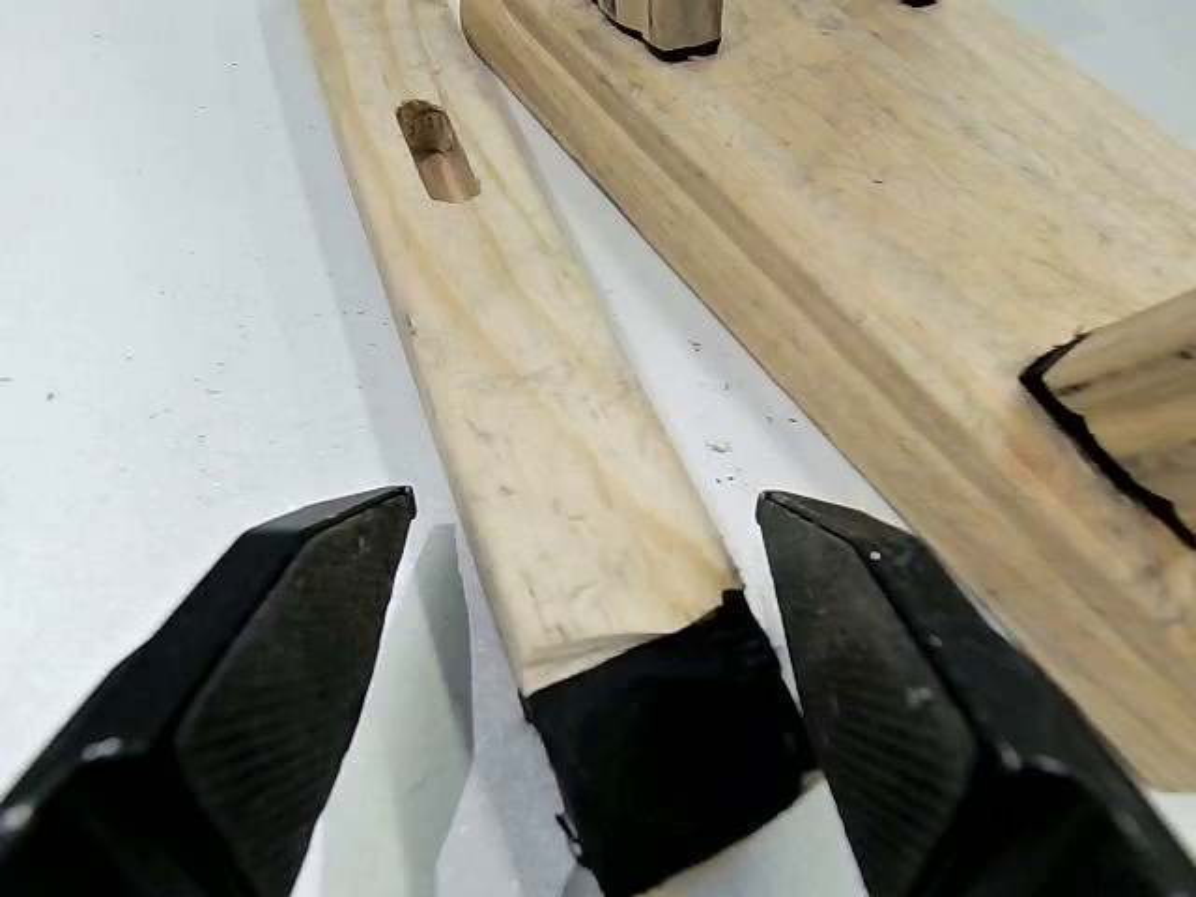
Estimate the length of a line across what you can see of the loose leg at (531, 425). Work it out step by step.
Actual span ~ 3.8 cm
Edges: (442, 457), (639, 387)
Span in the image = sqrt((639 - 442)**2 + (457 - 387)**2) = 209 px
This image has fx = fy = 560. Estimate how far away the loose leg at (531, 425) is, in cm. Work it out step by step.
Depth = focal length * actual span / span in the image = 560 * 3.8 / 209 = 10.2 cm
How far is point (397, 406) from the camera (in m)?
0.122
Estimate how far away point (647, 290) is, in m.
0.142
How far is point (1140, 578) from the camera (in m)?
0.091
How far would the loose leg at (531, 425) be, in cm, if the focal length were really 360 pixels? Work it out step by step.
Depth = focal length * actual span / span in the image = 360 * 3.8 / 209 = 6.5 cm
